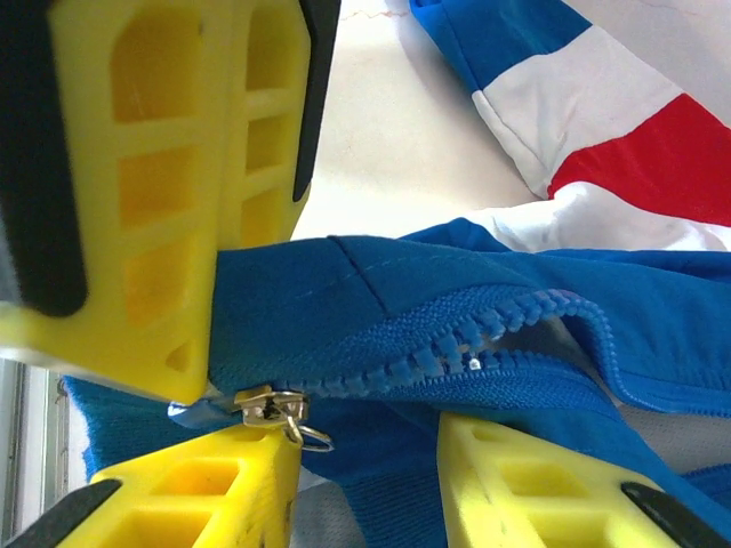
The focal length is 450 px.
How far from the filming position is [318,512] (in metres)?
0.180

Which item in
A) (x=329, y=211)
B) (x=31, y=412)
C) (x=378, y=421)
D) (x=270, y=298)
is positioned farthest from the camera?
(x=329, y=211)

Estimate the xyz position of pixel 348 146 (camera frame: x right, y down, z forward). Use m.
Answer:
(-0.009, -0.077, 0.272)

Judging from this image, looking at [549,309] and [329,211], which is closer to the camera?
[549,309]

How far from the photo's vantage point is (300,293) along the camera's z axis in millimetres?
74

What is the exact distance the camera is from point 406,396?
0.076 m

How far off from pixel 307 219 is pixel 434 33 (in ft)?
0.564

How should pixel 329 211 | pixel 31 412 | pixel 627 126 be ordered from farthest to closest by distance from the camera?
pixel 627 126
pixel 329 211
pixel 31 412

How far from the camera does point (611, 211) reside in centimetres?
25.3

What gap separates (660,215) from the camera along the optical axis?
0.267m

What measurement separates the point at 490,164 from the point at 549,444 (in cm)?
23.5

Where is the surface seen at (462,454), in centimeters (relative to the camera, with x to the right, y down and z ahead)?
(1.6, 3.0, 7.5)

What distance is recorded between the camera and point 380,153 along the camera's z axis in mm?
273

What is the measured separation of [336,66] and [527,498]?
297 mm

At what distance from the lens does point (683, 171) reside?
0.294 m

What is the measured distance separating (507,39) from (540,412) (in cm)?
28.6

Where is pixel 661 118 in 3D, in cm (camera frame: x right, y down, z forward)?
(20.9, -10.9, 31.0)

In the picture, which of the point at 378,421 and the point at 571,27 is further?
the point at 571,27

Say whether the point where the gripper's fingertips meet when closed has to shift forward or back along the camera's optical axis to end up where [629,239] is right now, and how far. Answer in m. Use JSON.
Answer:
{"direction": "forward", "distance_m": 0.162}

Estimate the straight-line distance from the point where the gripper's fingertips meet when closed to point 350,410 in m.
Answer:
0.007

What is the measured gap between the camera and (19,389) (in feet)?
0.618

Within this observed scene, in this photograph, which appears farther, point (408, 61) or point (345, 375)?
point (408, 61)

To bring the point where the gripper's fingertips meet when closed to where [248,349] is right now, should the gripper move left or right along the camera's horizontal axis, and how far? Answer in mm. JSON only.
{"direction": "left", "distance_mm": 20}

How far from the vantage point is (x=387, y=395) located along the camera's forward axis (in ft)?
0.246

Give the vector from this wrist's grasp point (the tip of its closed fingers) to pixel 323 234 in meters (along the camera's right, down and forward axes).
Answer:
(-0.023, -0.055, 0.149)

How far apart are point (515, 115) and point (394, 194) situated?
0.100 m

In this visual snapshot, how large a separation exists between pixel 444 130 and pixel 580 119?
0.089 metres
